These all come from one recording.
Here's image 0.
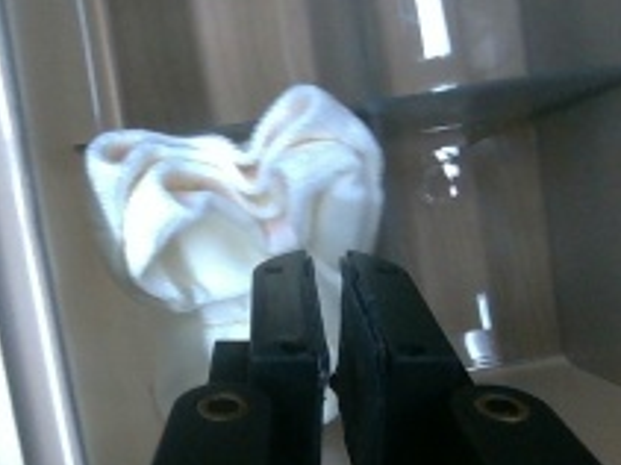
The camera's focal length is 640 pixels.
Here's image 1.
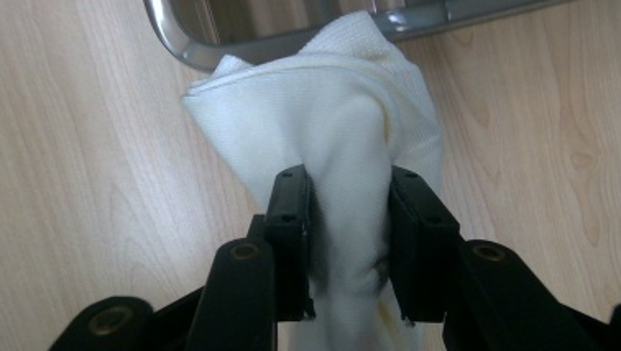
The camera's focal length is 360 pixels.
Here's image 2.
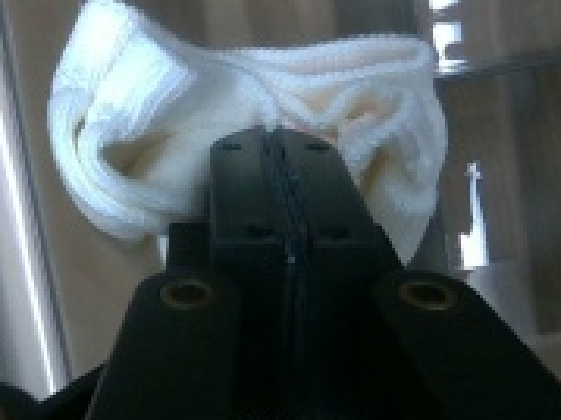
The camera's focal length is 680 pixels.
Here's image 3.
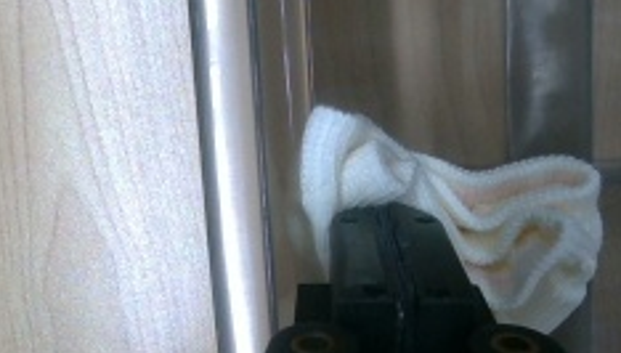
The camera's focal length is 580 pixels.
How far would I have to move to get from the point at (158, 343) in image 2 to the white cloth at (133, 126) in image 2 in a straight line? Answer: About 4.9 centimetres
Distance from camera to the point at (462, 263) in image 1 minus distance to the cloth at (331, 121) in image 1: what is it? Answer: About -2.8 centimetres
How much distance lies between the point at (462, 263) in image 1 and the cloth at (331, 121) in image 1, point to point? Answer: About 4.8 centimetres
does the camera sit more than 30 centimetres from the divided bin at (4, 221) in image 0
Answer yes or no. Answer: No
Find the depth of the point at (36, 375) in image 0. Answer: About 16.5 centimetres
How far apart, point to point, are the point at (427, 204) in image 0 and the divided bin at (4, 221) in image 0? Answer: About 11.5 centimetres
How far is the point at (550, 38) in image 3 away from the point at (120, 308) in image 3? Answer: About 14.3 centimetres
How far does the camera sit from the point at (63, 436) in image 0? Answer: About 16.6 centimetres
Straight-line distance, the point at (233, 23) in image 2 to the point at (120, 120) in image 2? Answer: About 6.3 centimetres
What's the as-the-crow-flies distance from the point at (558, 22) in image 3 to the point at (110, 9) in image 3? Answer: About 12.1 centimetres
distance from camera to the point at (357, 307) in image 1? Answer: About 9.1 centimetres
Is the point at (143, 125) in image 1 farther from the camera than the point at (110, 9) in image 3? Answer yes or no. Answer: Yes
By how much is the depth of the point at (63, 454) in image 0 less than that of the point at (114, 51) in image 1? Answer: 2.9 centimetres
